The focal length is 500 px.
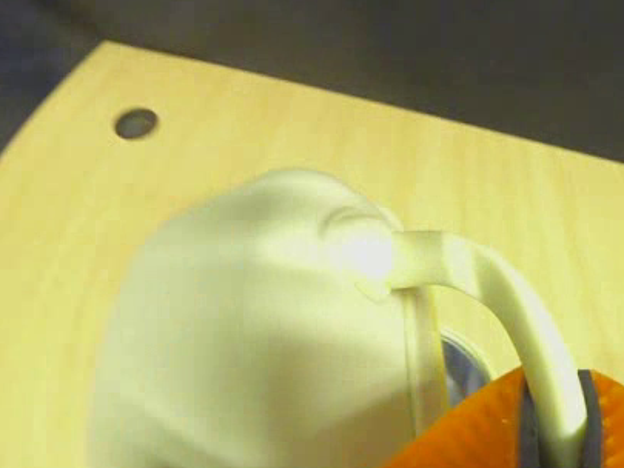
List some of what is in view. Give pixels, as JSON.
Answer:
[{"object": "pale yellow-green suitcase", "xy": [241, 373]}, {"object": "wooden tabletop", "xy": [40, 220]}, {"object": "suitcase handle", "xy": [487, 297]}]

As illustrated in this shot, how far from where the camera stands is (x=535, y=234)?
43.1cm

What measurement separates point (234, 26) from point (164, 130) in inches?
5.90

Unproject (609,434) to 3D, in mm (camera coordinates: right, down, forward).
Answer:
(62, 57, 92)

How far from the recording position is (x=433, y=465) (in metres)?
0.095

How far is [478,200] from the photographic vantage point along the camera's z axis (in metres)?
0.459

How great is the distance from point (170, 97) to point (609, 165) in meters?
0.532

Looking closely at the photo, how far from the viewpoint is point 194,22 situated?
0.522 metres

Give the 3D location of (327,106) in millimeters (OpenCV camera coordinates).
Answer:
(12, -156, 538)

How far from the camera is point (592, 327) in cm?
36.6

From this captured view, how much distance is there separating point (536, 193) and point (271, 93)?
12.64 inches

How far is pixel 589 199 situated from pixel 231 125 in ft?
1.299

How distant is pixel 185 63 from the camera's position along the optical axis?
566 mm

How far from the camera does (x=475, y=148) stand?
1.669 ft

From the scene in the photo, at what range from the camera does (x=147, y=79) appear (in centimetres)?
54.2
